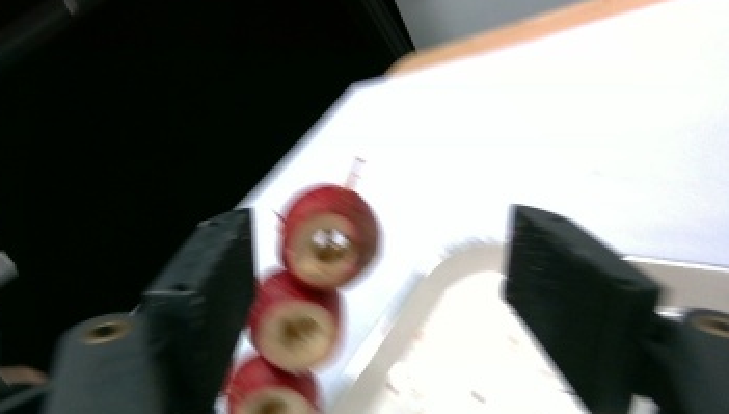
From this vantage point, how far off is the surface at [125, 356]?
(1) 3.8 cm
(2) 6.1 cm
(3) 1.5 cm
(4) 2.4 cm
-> (2)
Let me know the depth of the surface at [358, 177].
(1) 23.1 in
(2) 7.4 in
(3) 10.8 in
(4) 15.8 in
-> (4)
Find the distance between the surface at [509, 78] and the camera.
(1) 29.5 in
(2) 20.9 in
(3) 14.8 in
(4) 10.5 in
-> (3)
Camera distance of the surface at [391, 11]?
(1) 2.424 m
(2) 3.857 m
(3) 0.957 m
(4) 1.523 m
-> (4)
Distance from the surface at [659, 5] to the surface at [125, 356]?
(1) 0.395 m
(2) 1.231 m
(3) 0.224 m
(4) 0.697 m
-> (1)
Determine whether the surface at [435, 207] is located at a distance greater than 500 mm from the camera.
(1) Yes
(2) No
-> (2)
